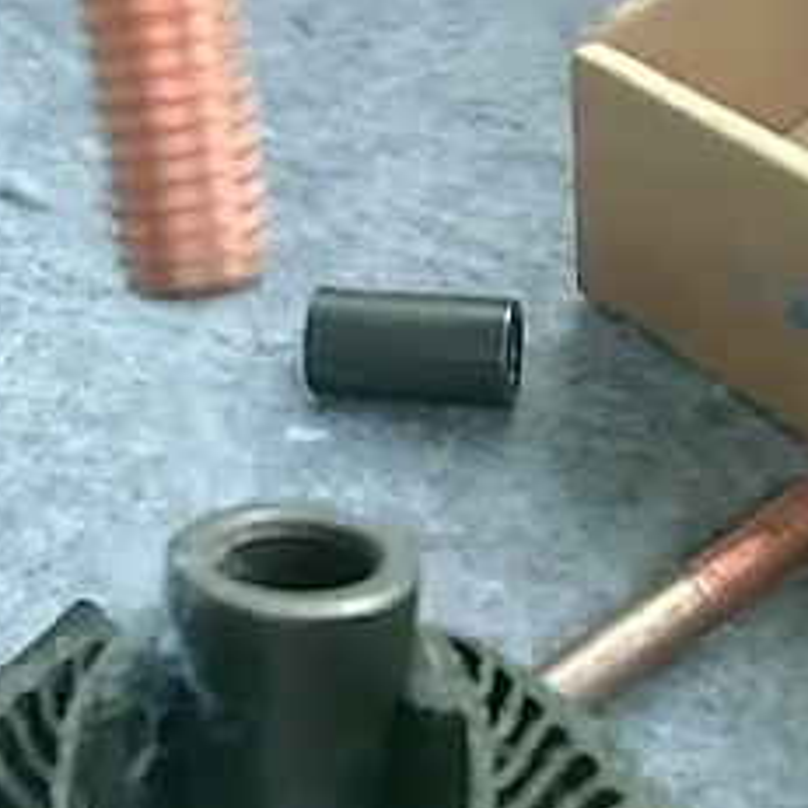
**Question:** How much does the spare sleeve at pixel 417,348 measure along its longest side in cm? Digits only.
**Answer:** 3.5

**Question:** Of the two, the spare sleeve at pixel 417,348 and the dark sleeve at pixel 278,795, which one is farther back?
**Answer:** spare sleeve

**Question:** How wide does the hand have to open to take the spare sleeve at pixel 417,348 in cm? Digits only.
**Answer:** 1.8

